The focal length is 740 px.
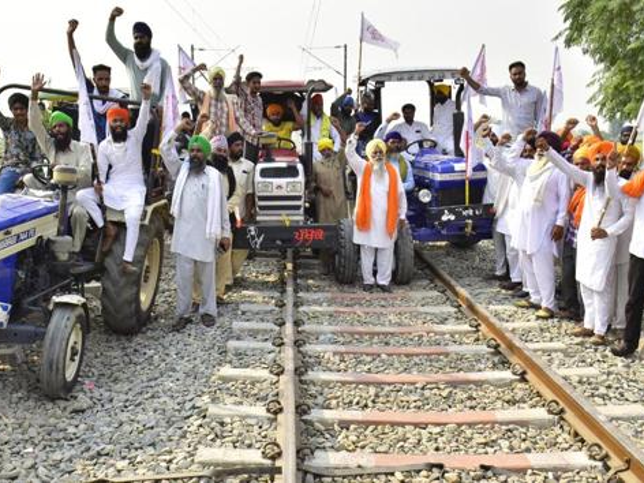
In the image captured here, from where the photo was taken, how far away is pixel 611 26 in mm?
14266

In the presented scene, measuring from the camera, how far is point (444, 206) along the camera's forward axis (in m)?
10.1

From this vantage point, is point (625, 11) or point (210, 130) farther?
point (625, 11)

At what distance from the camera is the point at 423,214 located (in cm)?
1042

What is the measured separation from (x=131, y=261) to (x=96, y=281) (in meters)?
0.88

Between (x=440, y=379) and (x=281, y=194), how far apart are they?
14.1 ft

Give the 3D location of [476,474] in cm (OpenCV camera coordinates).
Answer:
(85, 129, 412)

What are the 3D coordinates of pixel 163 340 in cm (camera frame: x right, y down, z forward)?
(-145, 90, 666)

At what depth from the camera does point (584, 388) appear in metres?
5.51

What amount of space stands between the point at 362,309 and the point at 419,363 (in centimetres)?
181

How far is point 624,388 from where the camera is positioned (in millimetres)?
5569

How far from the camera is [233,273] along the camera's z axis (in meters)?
9.18

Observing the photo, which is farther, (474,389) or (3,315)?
(474,389)

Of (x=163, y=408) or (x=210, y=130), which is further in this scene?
(x=210, y=130)

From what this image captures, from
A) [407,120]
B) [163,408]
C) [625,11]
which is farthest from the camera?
[625,11]

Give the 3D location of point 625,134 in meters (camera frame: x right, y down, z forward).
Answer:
(3.61, -1.28, 8.97)

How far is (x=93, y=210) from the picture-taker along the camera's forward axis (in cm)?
622

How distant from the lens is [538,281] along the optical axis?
7847 millimetres

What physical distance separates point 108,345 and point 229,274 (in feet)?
8.04

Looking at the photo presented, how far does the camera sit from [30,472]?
407 centimetres

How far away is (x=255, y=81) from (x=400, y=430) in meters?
6.58

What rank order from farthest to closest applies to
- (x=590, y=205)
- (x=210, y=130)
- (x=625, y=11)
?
1. (x=625, y=11)
2. (x=210, y=130)
3. (x=590, y=205)

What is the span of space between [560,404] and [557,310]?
2.91 m
